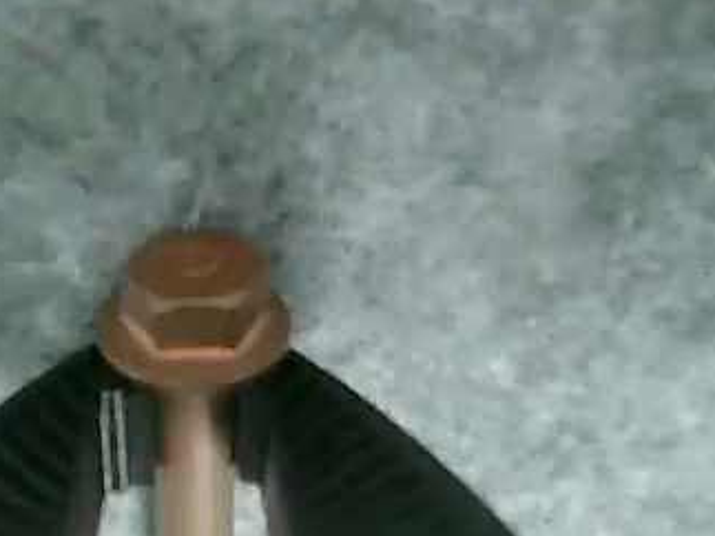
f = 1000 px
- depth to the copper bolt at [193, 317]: 10.3 cm
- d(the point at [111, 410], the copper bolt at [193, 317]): 1.7 cm
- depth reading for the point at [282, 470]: 10.5 cm
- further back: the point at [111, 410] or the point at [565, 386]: the point at [565, 386]
